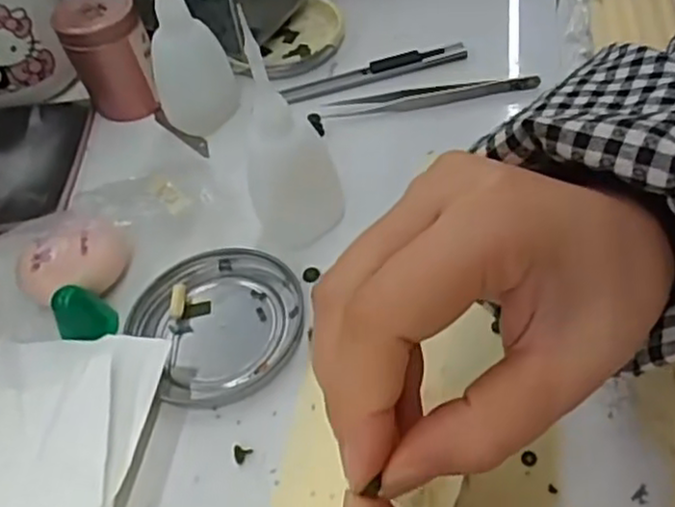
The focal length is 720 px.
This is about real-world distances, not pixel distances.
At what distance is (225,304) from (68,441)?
0.087m

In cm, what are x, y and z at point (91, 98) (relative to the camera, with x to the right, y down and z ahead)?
(-14.6, -9.5, 45.4)

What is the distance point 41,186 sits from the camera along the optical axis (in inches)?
16.33

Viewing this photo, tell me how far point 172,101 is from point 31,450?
0.197 meters

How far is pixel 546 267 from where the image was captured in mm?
175

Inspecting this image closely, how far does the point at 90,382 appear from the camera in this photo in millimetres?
318

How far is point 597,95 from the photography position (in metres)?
0.252

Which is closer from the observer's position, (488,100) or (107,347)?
(107,347)

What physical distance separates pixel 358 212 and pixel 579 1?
0.692 ft

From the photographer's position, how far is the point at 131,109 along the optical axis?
449mm

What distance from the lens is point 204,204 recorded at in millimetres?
373

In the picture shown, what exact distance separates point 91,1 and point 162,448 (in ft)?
0.842

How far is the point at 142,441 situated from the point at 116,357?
0.040 metres

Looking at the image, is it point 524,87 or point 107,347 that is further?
point 524,87

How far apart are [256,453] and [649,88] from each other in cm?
20.9

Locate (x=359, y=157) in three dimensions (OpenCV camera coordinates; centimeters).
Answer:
(1.5, -5.8, 42.9)

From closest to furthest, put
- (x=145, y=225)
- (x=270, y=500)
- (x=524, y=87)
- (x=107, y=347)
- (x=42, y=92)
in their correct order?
1. (x=270, y=500)
2. (x=107, y=347)
3. (x=145, y=225)
4. (x=524, y=87)
5. (x=42, y=92)

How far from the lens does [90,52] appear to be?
42.1cm

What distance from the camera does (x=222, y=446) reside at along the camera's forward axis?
30.9 centimetres

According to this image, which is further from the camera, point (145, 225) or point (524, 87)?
point (524, 87)

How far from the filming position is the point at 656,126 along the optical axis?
19.9cm

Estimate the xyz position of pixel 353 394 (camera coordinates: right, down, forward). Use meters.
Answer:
(0.005, 0.033, 0.173)

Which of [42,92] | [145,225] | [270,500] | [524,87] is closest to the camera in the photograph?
[270,500]
